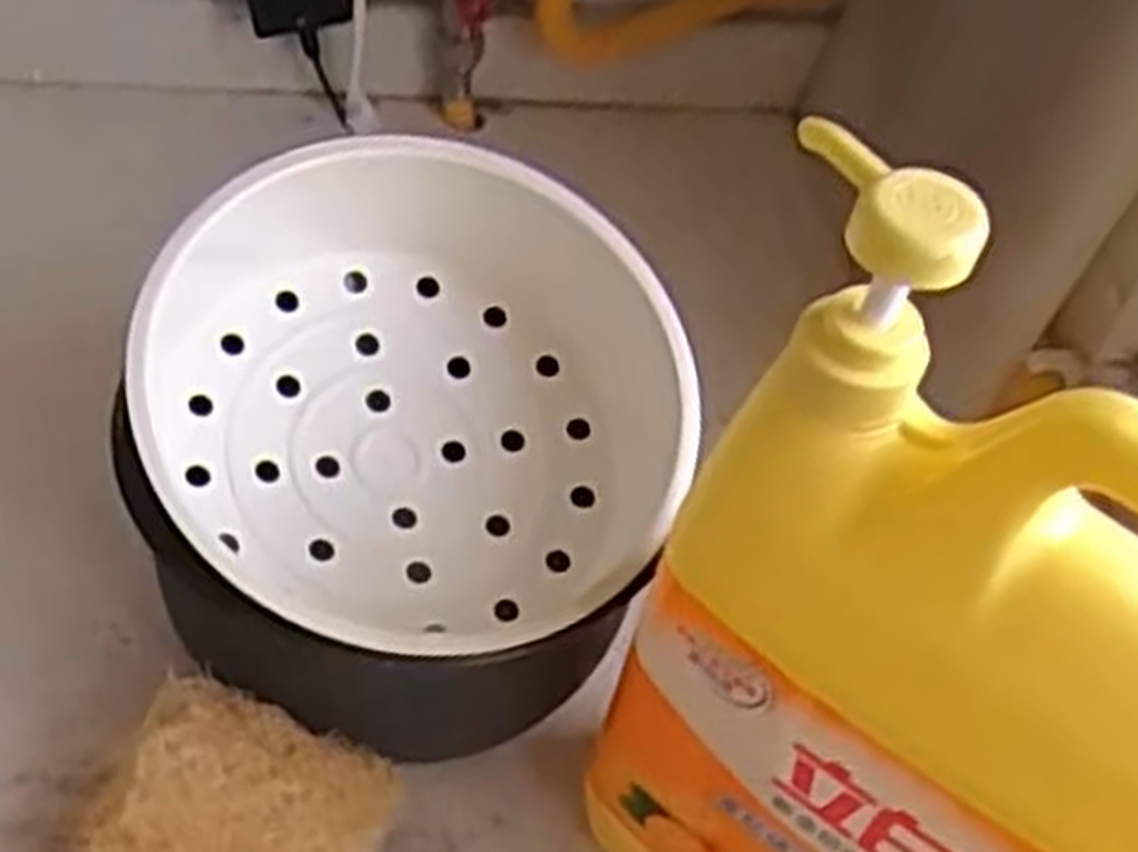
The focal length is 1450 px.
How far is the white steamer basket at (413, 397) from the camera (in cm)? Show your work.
Edges: (124, 400), (702, 400)
Real size ≈ 21.0 cm
Apparent size = 702 - 124 = 578 px
Depth = focal length * real size / apparent size = 1450 * 21.0 / 578 = 52.7 cm
